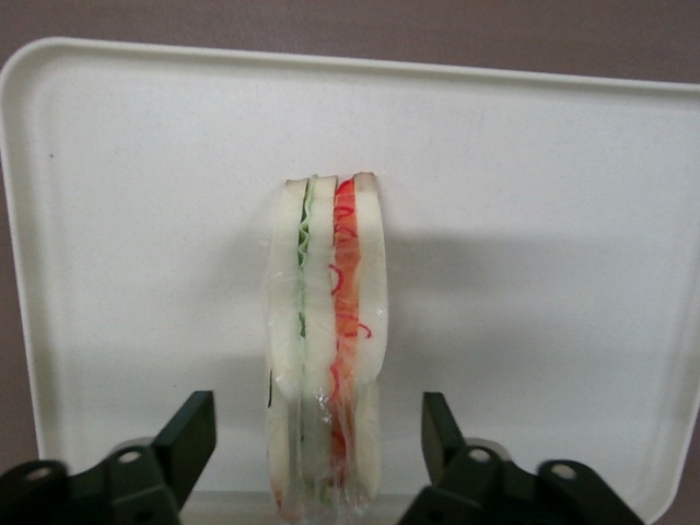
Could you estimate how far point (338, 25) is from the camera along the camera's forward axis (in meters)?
0.204

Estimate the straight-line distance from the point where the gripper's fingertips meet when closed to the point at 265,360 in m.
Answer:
0.084

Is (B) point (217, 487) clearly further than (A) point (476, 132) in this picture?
Yes

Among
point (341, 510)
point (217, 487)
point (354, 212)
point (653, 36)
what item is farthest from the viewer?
point (217, 487)

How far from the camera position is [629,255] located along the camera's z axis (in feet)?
0.774

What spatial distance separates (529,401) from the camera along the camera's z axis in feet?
0.833

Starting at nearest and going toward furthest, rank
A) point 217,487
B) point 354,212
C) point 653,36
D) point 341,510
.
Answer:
point 341,510
point 354,212
point 653,36
point 217,487

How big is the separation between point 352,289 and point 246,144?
0.102m

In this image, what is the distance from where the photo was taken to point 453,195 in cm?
22.4

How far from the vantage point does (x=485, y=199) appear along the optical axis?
22.6 cm

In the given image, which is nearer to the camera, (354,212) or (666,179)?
(354,212)

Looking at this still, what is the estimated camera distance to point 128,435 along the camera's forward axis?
0.247m

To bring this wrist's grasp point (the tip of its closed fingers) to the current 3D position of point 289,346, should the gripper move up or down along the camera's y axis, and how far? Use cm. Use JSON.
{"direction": "up", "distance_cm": 2.4}

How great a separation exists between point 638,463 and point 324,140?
0.276m

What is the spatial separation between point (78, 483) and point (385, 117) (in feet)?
0.622

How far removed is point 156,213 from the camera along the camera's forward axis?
219 mm

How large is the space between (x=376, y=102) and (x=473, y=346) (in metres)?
0.144

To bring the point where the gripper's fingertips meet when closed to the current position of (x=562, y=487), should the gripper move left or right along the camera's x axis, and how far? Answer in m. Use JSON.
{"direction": "right", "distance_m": 0.059}

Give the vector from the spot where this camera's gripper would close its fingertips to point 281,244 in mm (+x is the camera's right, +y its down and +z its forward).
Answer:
(-18, -62, 16)

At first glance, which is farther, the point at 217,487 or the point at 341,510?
the point at 217,487

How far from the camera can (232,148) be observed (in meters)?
0.214

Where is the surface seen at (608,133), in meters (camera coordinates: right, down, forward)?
(0.134, -0.070, 0.221)

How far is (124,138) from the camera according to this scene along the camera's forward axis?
0.211 meters

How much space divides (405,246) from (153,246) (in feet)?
0.438

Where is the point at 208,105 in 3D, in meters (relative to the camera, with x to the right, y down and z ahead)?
(-0.072, -0.080, 0.209)

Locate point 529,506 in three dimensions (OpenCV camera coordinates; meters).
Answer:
(0.041, 0.056, 0.099)

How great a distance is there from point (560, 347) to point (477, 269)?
0.071m
